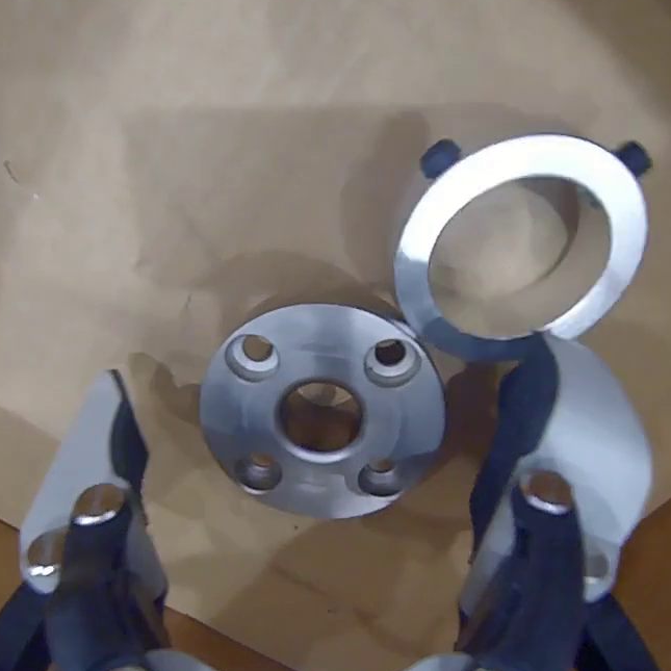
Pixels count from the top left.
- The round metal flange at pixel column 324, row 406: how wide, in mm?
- Around 54 mm across.
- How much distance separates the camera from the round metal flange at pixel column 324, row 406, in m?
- 0.127 m from the camera.
